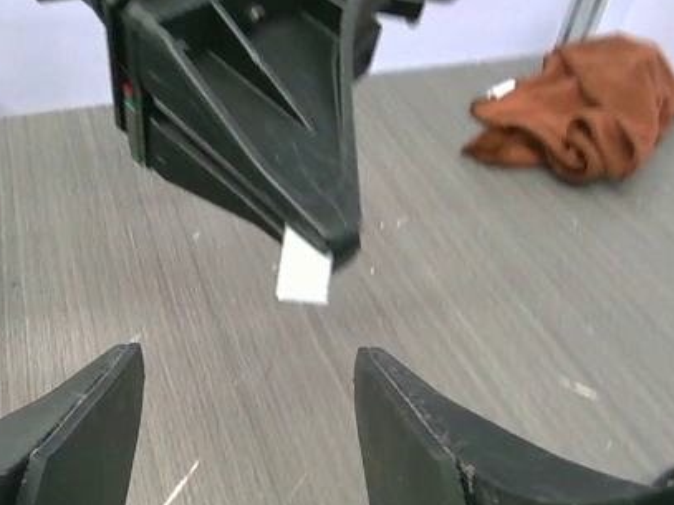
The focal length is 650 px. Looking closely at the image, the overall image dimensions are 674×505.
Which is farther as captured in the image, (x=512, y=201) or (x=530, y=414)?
(x=512, y=201)

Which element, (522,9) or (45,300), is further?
(522,9)

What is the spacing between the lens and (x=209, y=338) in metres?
0.43

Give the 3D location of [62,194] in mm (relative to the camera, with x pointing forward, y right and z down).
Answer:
(524, -230, -49)

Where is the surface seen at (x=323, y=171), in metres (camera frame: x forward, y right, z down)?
(0.174, -0.004, -0.021)

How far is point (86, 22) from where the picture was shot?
0.64 metres

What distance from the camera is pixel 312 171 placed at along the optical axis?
0.17m

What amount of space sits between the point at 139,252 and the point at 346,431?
211mm

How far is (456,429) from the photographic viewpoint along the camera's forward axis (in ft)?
0.32

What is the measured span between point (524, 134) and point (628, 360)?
0.767 feet

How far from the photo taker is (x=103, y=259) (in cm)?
47.2

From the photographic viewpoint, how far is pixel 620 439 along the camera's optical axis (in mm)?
408

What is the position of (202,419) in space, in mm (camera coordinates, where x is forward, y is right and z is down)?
(381, -80, 101)

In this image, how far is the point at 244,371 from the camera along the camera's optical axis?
411 millimetres

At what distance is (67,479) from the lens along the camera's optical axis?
86 mm

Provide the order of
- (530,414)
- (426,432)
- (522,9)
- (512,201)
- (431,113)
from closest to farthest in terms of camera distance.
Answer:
(426,432), (530,414), (512,201), (431,113), (522,9)

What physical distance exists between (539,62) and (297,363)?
1.754 feet

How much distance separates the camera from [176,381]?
398 mm

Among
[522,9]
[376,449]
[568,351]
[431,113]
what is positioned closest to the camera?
[376,449]

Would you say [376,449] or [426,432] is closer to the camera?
[426,432]

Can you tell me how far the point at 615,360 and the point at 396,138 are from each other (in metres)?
0.29

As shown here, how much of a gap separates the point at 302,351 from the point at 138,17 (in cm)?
28.7

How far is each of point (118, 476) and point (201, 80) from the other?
0.340 feet
